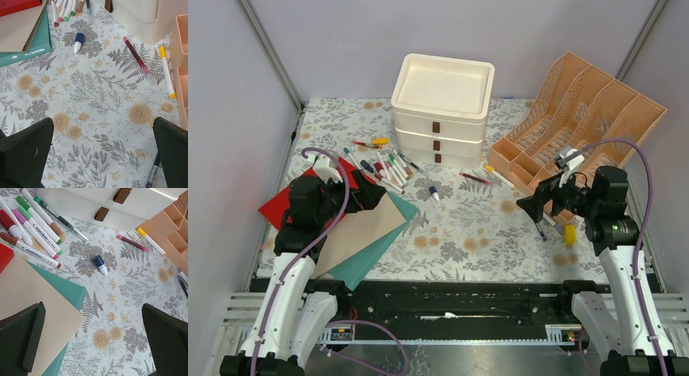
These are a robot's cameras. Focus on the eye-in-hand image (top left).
[INFO] sideways offset of the purple pen at (x=151, y=178) from fingertips: right by 3 inches
[INFO] depth reading for the purple pen at (x=151, y=178): 12 inches
